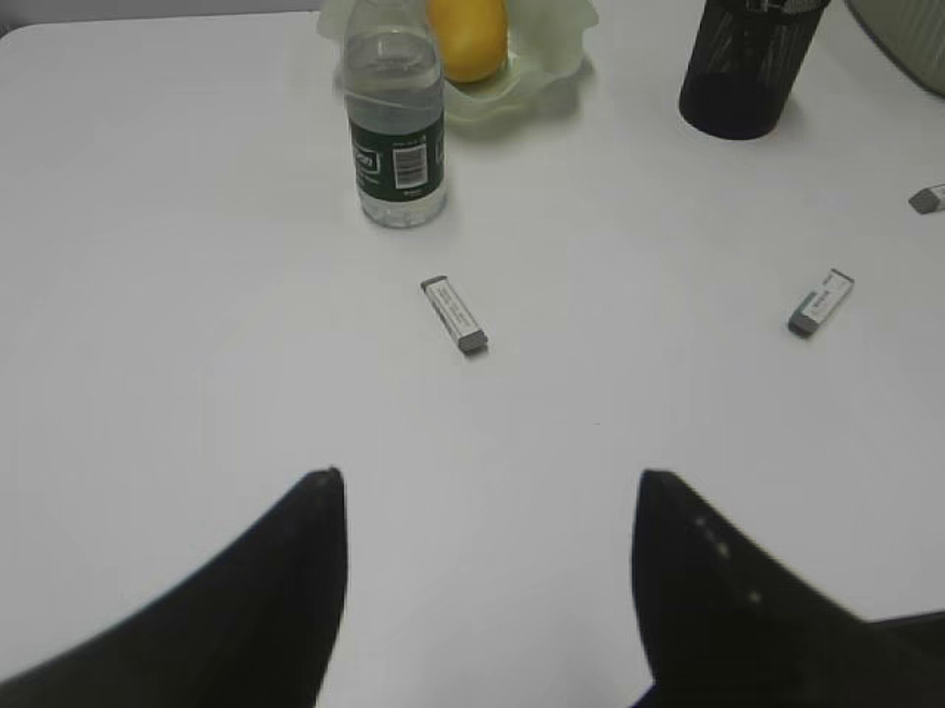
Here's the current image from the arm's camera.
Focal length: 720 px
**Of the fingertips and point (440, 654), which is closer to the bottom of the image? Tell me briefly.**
Point (440, 654) is nearer the bottom of the image than the fingertips.

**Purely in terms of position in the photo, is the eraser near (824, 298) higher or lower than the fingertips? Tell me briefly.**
The eraser near (824, 298) is higher in the photo.

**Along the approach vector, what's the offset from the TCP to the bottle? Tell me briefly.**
Something like 32.7 centimeters.

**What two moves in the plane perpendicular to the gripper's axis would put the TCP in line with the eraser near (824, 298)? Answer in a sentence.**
To center the eraser near (824, 298) on the tool axis, the gripper moves 20.8 centimeters right and 6.9 centimeters down.

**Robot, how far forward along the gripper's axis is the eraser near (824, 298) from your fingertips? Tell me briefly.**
31.9 centimeters or so.

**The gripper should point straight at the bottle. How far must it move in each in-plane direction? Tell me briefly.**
4.9 centimeters left and 6.3 centimeters up in the gripper's frame.

